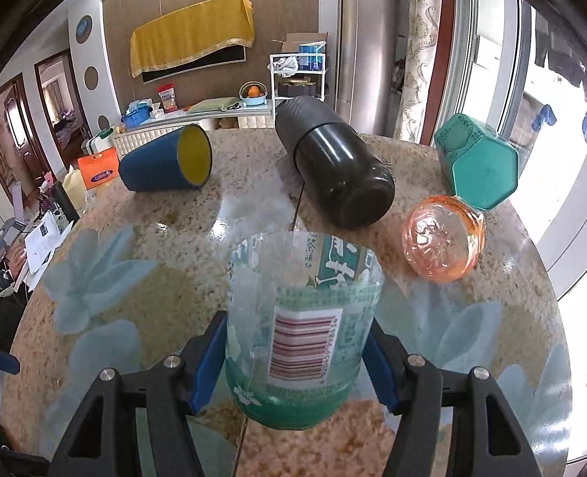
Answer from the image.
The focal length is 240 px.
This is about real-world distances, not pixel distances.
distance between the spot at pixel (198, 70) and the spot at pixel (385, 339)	220.9 cm.
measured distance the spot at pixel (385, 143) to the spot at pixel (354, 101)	115.1 cm.
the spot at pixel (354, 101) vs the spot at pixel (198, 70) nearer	The spot at pixel (354, 101).
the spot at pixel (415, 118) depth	111.7 cm.
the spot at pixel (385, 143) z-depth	34.7 cm.
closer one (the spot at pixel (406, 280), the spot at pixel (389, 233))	The spot at pixel (406, 280).
